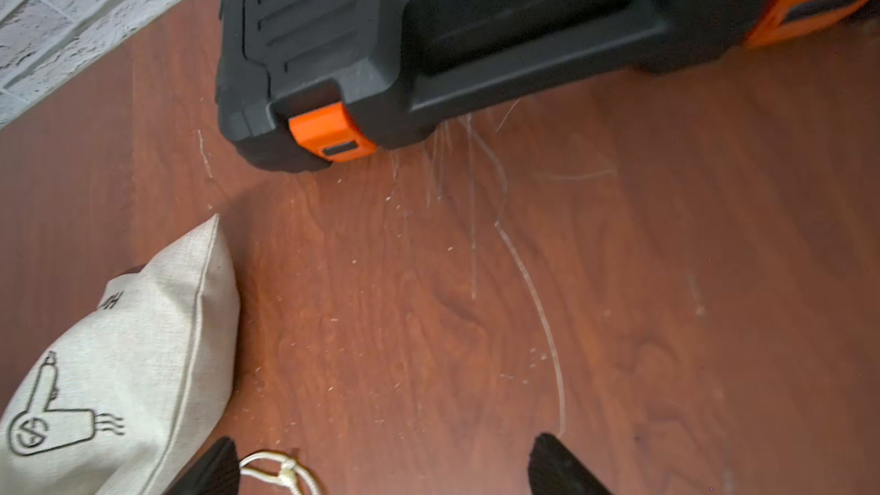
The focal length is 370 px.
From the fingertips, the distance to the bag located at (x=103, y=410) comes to 0.242 meters.
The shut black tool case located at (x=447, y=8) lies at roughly 0.193 meters from the camera.
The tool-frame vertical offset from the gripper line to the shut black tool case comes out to 0.105 meters up.
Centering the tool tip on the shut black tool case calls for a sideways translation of 0.029 meters right.
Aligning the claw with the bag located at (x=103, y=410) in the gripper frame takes 0.187 meters left and 0.109 meters down.
